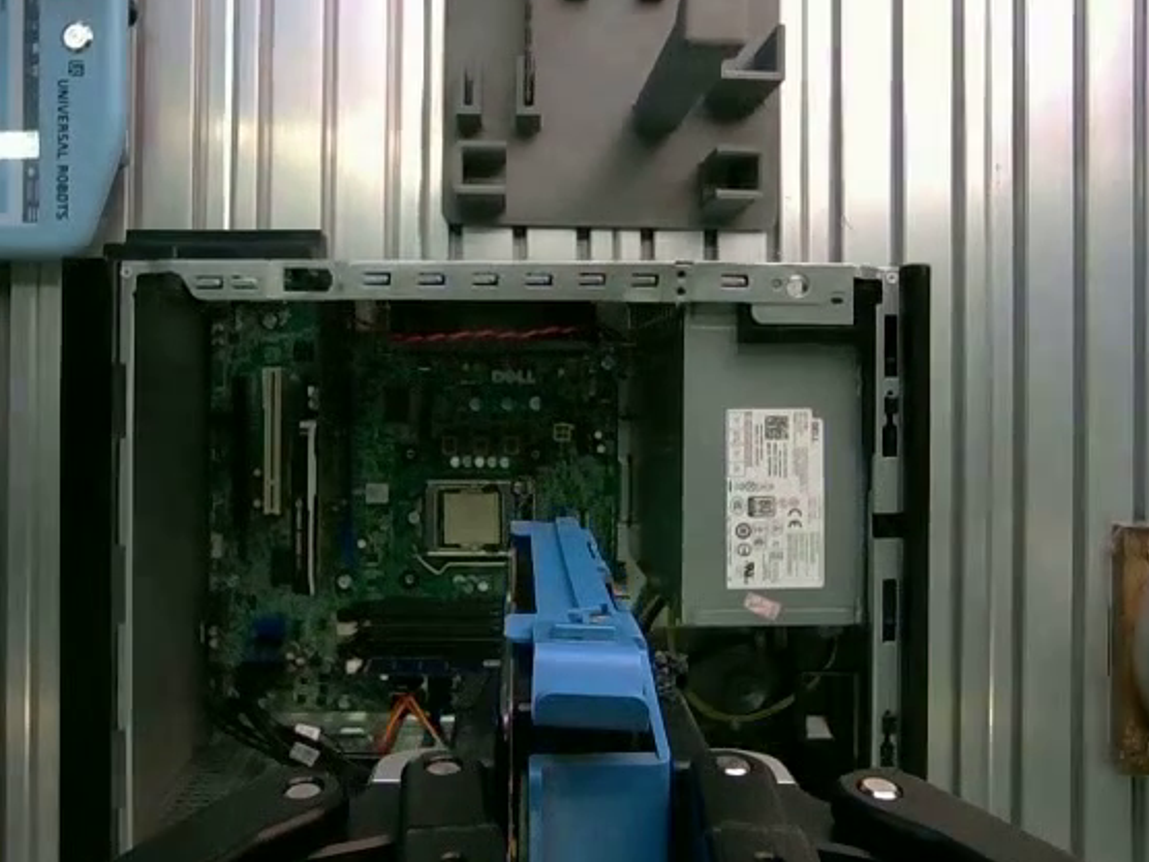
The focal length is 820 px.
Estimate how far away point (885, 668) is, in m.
0.344
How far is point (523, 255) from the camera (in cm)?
50.5
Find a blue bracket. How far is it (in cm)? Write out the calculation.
Position in the image: (598, 807)
Edges: (531, 704), (654, 692)
Size in pixels = sqrt((654 - 531)^2 + (704 - 692)^2) = 124 px
Physical size ≈ 2.0 cm
Depth = focal length * physical size / size in pixels = 820 * 2.0 / 124 = 13.2 cm
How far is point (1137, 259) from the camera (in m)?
0.517
